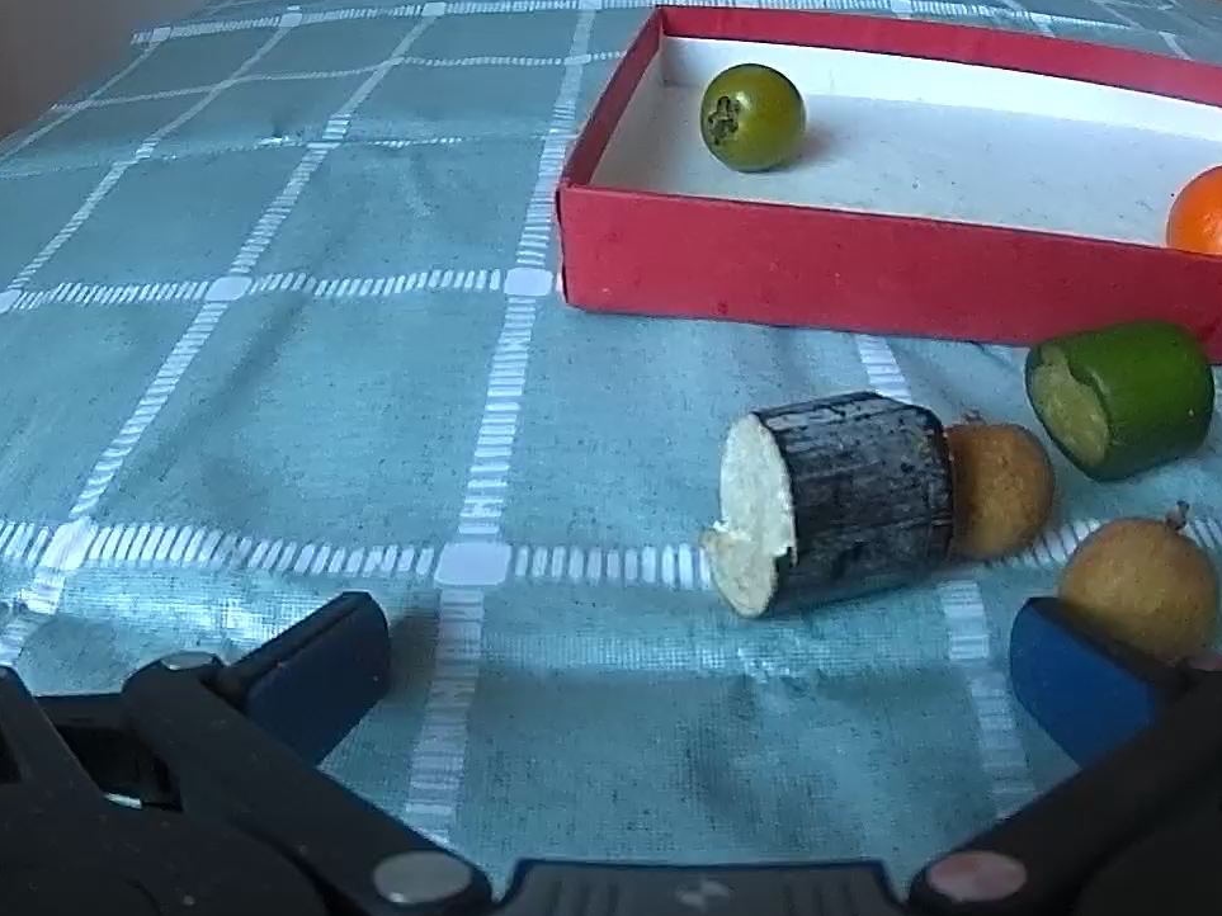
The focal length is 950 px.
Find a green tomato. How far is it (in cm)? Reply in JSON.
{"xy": [753, 113], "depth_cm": 29.0}
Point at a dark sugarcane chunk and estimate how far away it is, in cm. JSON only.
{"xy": [838, 491], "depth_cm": 14.8}
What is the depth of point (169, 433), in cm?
19.6
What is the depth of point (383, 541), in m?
0.17
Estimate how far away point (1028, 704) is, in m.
0.13
